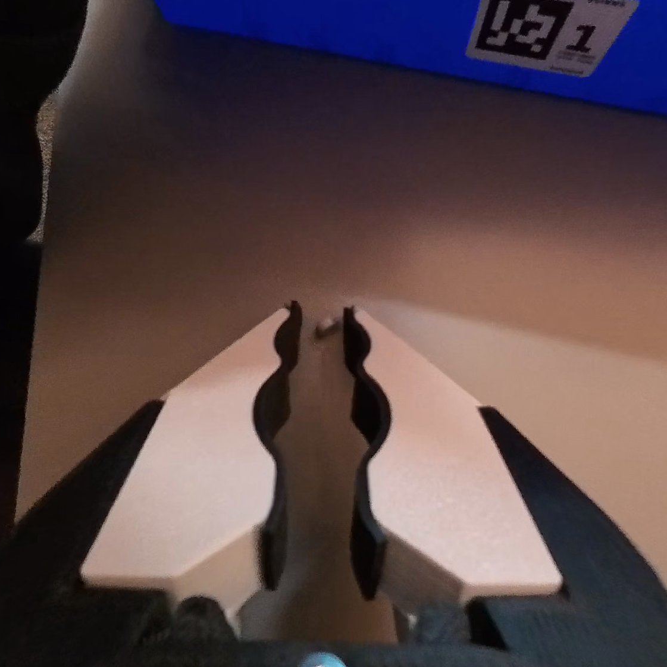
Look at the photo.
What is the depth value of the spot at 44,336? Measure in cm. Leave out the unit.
16.3
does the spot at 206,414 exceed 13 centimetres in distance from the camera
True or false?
False
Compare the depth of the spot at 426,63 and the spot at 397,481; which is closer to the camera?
spot at 397,481
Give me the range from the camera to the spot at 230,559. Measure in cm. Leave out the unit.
6.6
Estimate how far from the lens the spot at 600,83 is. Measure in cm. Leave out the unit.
16.0
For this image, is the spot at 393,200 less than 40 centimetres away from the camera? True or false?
True
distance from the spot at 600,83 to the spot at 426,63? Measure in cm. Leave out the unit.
5.6
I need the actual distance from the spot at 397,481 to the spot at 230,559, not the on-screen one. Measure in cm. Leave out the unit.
2.8
